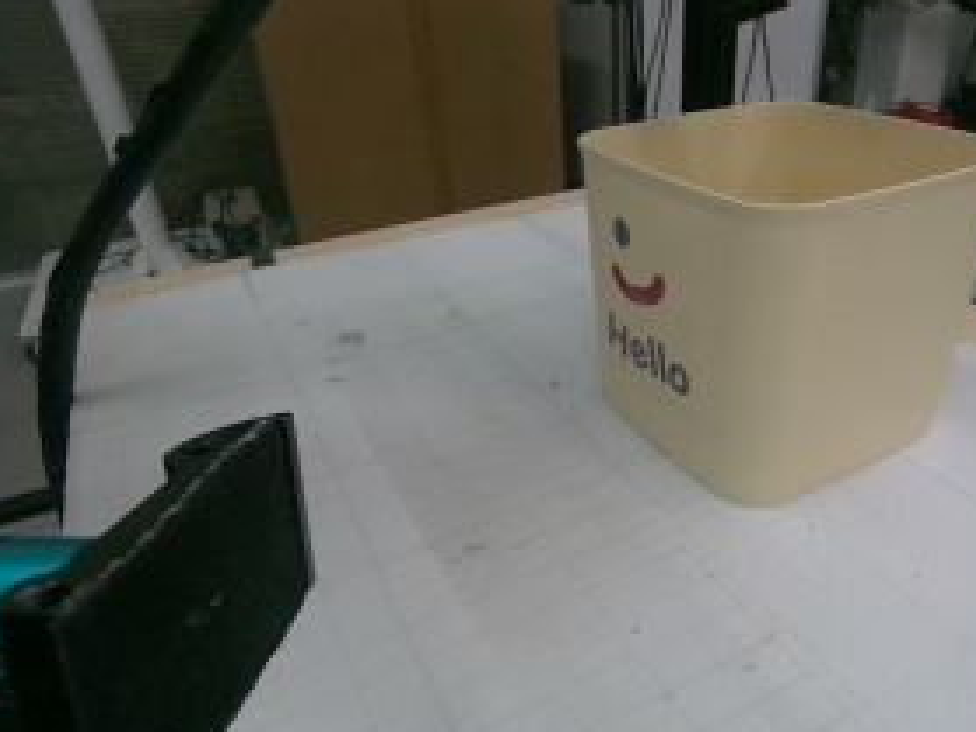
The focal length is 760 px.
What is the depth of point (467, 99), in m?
1.92
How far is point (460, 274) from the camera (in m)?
0.61
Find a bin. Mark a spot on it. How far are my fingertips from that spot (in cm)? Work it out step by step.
Where the fingertips would meet: at (646, 453), depth: about 11.2 cm
Bin: at (792, 218), depth: about 27.3 cm
Ahead = object depth - fingertip depth = 27.3 - 11.2 = 16.1 cm
Right of the fingertips: about 6.5 cm
Down from the fingertips: about -7.5 cm
Straight-line distance = sqrt(ahead^2 + right^2 + down^2) = sqrt(16.1^2 + 6.5^2 + (-7.5)^2) = 18.9 cm
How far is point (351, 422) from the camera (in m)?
0.43
